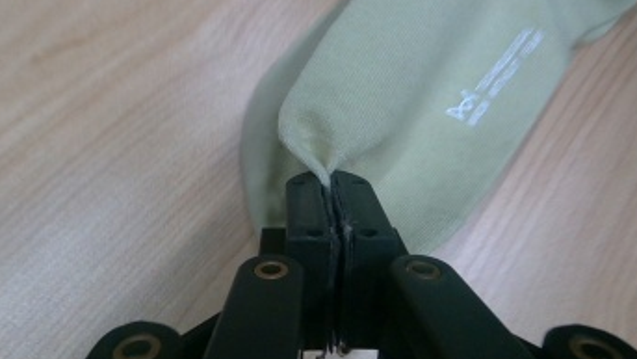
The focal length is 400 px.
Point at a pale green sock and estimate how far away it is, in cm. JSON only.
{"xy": [426, 80], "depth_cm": 13.6}
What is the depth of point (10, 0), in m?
0.15
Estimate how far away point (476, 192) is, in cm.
13.2
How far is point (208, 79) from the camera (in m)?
0.15
